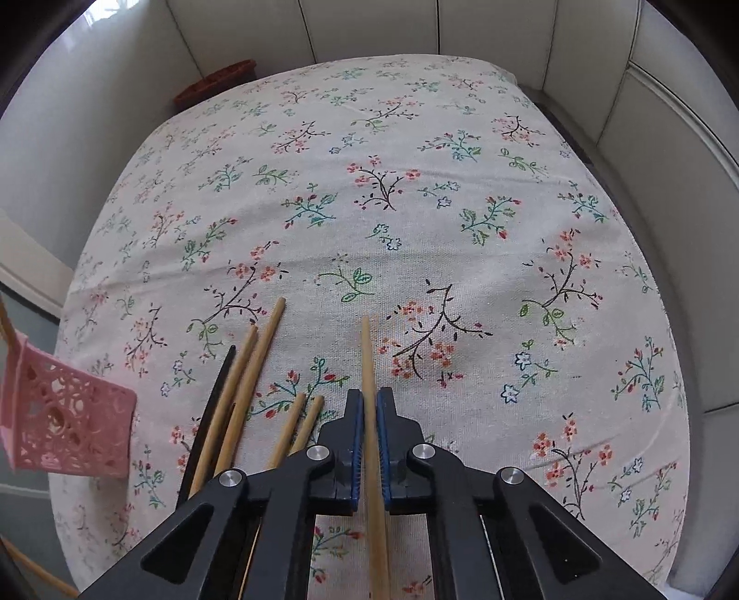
Give me the range from the camera to the cloth seen at column 416, row 162. Answer in a sentence.
Answer: From the viewpoint of this photo, the cloth seen at column 416, row 162 is 7.2in away.
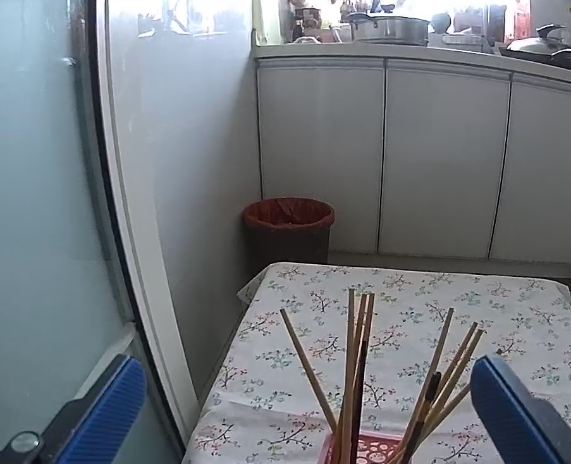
Give me the range from the camera to the red-lined bin seen at column 288, row 229. Answer in a sentence.
Answer: From the viewpoint of this photo, the red-lined bin seen at column 288, row 229 is 39.5in away.
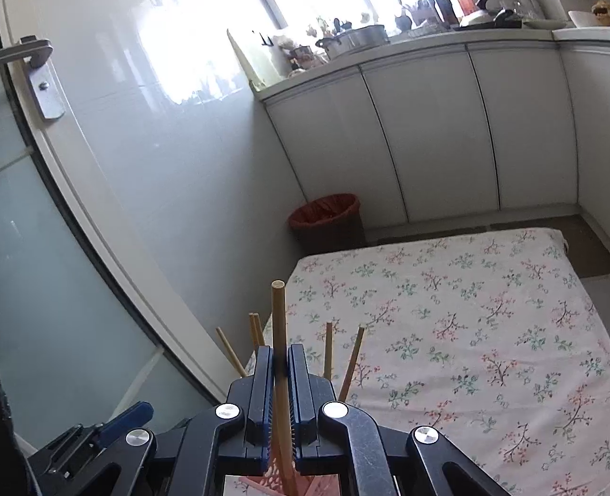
Give me the range from the camera to the spot at pixel column 219, row 425. Answer in a sentence.
Answer: From the viewpoint of this photo, the spot at pixel column 219, row 425 is 2.6in away.
